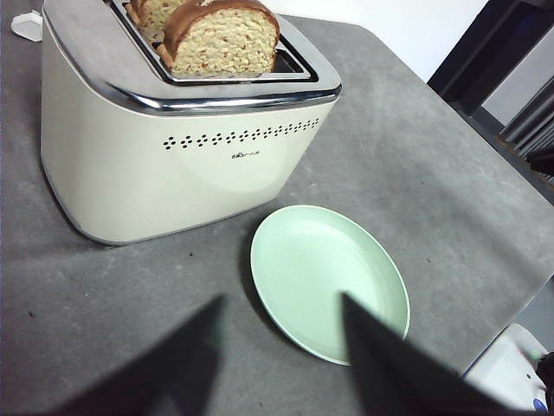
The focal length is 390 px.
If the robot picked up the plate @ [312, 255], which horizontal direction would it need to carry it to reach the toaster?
Left
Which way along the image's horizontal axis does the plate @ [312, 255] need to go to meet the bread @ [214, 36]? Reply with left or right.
Left
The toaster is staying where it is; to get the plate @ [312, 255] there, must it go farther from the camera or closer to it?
Closer
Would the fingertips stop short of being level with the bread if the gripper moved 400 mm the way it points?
No
